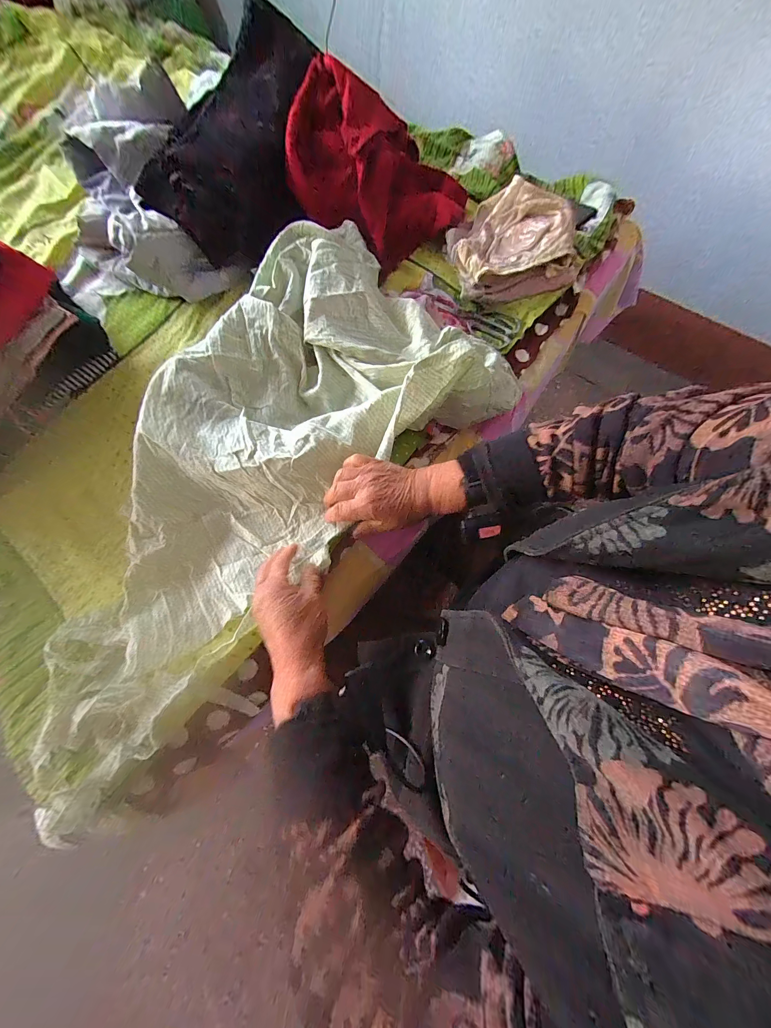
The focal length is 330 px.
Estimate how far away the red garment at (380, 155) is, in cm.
55.4
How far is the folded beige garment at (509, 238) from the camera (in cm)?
55.6
